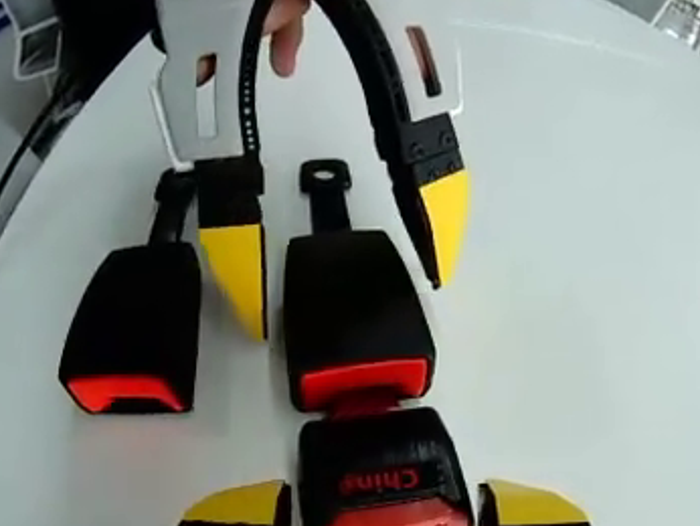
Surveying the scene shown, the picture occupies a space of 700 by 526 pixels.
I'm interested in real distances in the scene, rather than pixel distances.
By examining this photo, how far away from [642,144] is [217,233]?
34.1 centimetres

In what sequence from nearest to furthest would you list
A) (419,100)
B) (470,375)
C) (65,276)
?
1. (419,100)
2. (470,375)
3. (65,276)

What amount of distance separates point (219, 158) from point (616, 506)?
19.1 centimetres

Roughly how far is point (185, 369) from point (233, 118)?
8.7 centimetres

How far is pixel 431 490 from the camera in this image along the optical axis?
0.346 ft

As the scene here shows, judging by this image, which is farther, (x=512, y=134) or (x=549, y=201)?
(x=512, y=134)

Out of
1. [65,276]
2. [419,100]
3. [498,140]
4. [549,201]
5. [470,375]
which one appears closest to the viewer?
[419,100]

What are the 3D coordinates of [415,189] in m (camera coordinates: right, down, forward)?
(0.023, -0.026, 0.146)

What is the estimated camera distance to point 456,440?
0.14m

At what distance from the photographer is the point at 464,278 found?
19.6 cm

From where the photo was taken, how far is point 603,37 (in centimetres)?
50.3

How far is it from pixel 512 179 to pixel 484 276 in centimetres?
8.3

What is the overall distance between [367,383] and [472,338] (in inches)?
2.45

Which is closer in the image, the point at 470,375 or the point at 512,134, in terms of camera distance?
the point at 470,375

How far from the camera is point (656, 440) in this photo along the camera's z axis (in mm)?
141

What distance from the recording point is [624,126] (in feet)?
1.02

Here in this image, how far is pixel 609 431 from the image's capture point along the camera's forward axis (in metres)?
0.14

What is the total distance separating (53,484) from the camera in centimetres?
12.3

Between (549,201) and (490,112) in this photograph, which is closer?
(549,201)

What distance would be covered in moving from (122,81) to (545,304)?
41.9cm

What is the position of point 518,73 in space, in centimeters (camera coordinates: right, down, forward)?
(15.6, -18.3, 35.7)

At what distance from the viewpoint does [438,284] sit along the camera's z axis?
16.4cm

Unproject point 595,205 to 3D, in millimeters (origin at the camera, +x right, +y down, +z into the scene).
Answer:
(152, -39, 235)
